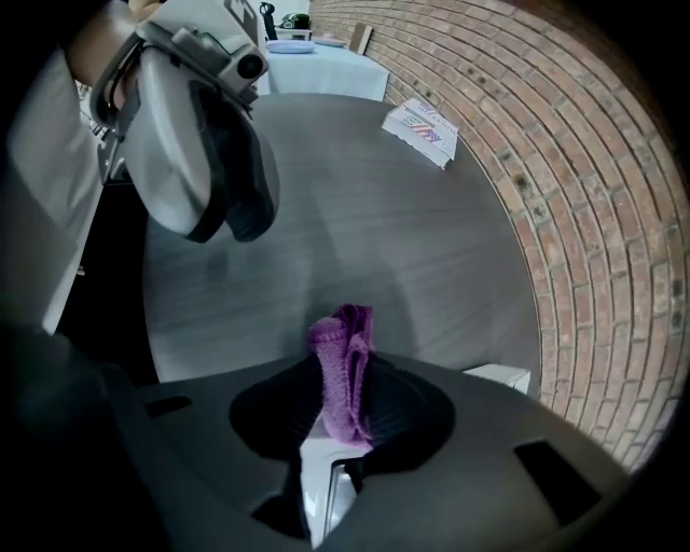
Let me know the depth of the spot at 441,357.
Options: 32.8 in | 7.7 in | 67.8 in | 15.9 in
7.7 in
How far does the camera sit from the spot at 482,298?
Options: 9.5 in | 19.3 in | 4.6 in
9.5 in
I need the actual distance from the spot at 273,347 to the spot at 344,375, not the on-screen one.
Options: 4.2 in | 2.1 in | 1.5 in | 3.0 in
4.2 in
What's the distance to the spot at 273,347 from the camera position?
Options: 3.3 in | 6.1 in
6.1 in
Any idea how far the spot at 441,357 is from the spot at 353,287?
Options: 3.4 in | 6.5 in
6.5 in
Depth reading at the spot at 285,307?
Options: 10.5 in | 6.5 in
6.5 in
